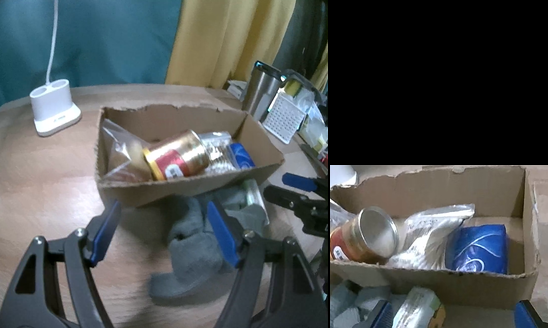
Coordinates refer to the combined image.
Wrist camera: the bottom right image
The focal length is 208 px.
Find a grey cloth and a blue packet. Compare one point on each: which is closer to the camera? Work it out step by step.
Grey cloth: at (342, 318), depth ≈ 14.4 cm
Blue packet: at (480, 249), depth ≈ 18.7 cm
Comparison: 14.4 < 18.7
Closer: grey cloth
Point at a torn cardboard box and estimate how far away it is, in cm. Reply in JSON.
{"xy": [423, 283], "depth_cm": 15.0}
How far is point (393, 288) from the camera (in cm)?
17.0
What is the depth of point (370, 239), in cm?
18.2
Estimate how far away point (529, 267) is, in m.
0.152
